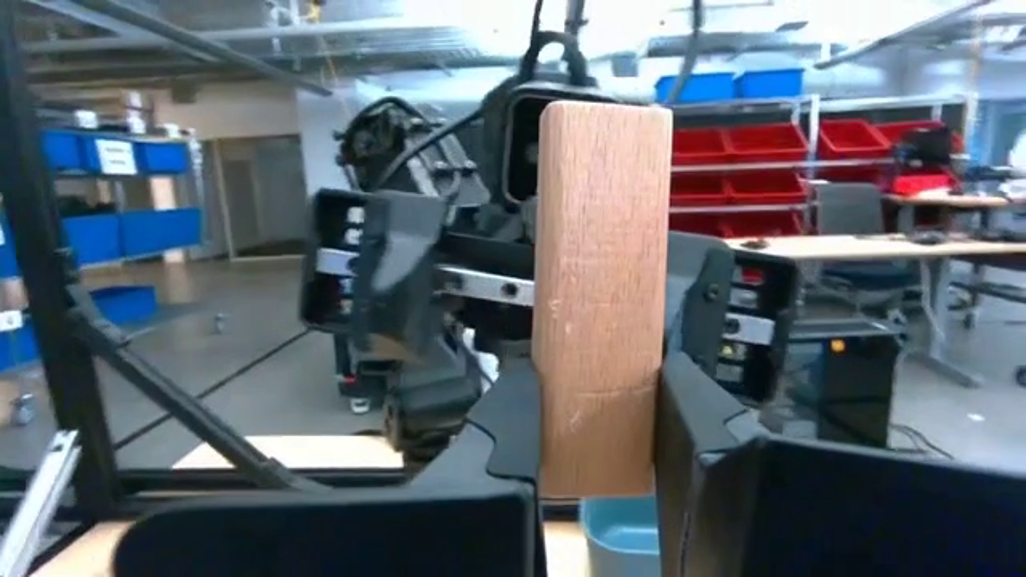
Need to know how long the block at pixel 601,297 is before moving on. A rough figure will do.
7 cm
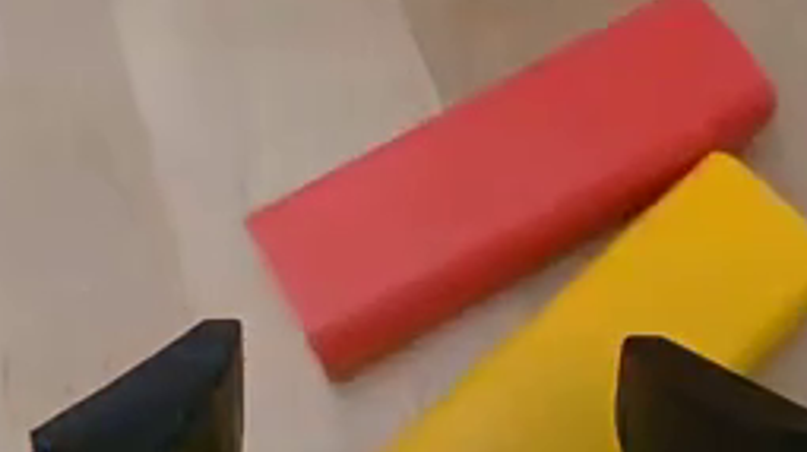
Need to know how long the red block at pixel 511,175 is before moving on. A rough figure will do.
7 cm
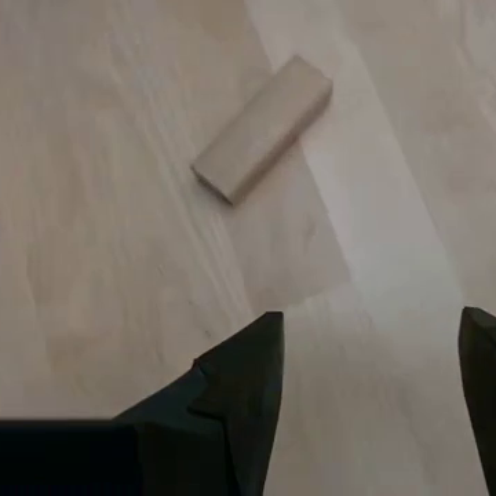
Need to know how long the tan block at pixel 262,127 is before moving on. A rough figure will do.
8 cm
